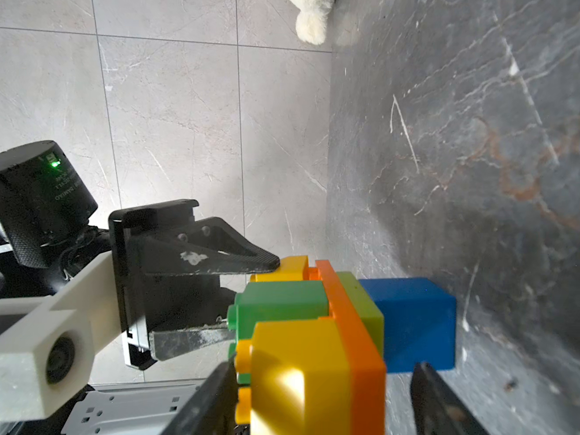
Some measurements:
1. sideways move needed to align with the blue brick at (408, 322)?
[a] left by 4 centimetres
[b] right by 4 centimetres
b
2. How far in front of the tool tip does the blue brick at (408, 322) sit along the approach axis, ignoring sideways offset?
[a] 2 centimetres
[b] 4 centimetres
b
